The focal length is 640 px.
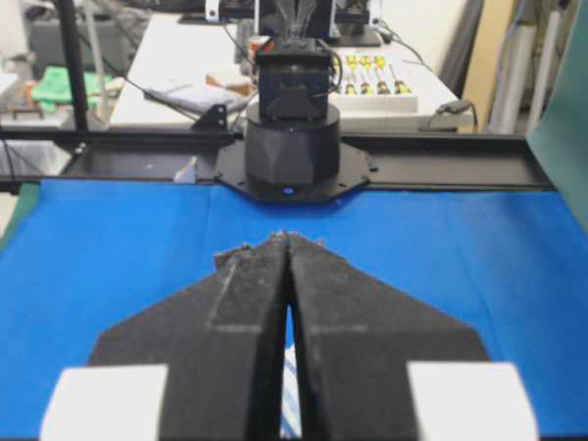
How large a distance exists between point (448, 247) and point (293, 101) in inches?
9.39

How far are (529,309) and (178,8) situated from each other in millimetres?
1398

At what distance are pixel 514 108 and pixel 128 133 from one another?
2.092 metres

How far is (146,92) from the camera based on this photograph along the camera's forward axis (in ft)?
3.570

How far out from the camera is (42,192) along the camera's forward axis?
2.438ft

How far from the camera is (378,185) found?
788mm

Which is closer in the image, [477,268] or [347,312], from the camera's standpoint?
[347,312]

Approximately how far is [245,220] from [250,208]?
1.13 inches

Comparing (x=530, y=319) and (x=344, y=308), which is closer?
(x=344, y=308)

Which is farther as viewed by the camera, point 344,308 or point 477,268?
point 477,268

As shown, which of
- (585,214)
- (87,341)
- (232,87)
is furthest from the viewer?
(232,87)

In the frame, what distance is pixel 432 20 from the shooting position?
2.953 metres

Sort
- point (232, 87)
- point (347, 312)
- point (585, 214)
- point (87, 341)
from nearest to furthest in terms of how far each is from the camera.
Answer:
point (347, 312) → point (87, 341) → point (585, 214) → point (232, 87)

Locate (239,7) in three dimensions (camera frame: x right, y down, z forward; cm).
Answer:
(-5.5, -21.5, 64.2)

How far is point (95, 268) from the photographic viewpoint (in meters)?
0.608

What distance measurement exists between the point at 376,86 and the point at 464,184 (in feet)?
1.288

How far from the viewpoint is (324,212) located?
727 millimetres

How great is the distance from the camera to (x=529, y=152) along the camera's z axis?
2.958 ft

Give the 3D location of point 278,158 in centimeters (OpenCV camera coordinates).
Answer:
(-1.8, -7.2, 74.1)

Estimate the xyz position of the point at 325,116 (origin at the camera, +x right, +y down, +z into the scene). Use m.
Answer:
(0.038, -0.123, 0.753)

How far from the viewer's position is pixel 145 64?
124.9 centimetres

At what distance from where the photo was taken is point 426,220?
0.713m

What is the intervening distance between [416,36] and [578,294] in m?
2.575
